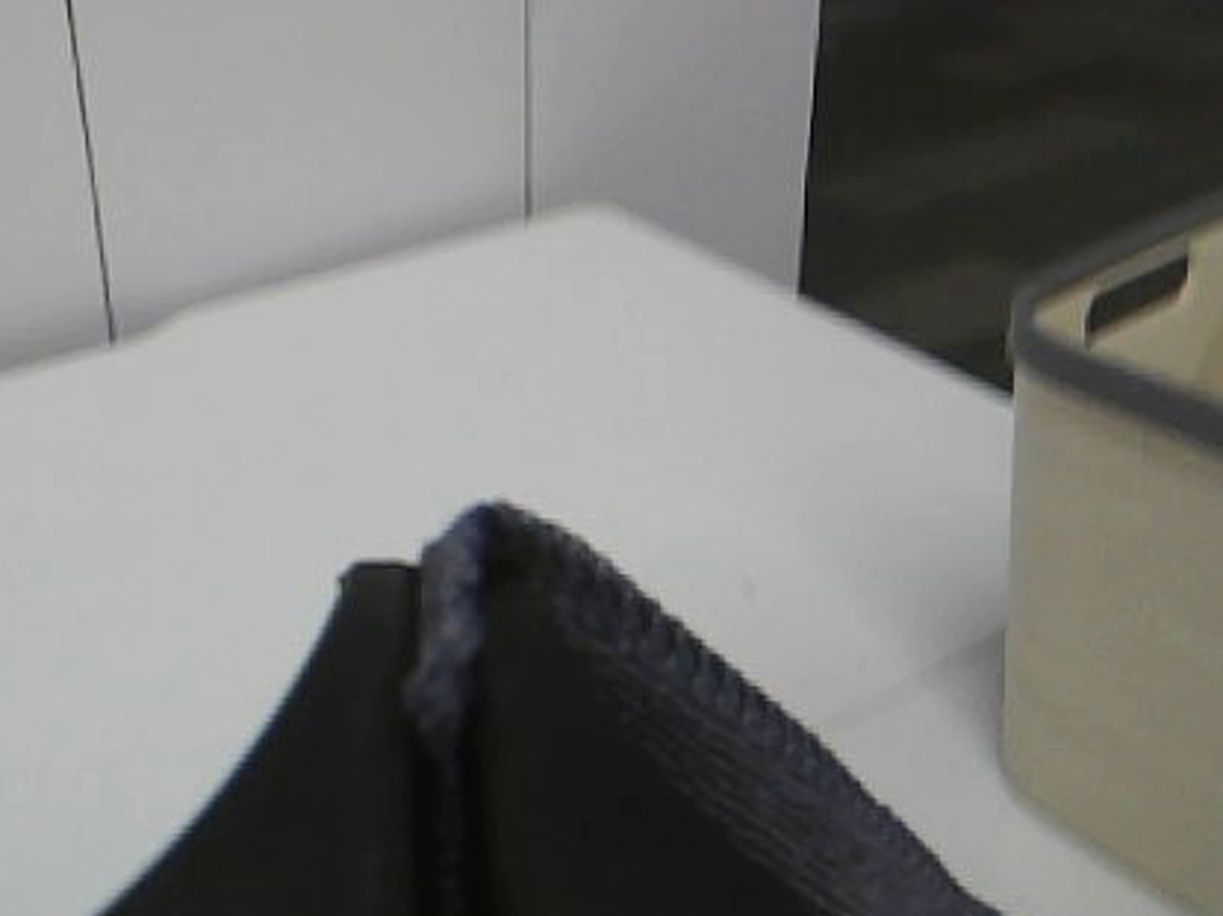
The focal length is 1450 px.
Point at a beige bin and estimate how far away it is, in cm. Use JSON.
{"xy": [1212, 569], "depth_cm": 51.3}
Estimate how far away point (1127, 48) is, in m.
4.400
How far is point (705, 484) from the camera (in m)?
0.868
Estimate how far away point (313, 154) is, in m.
1.177
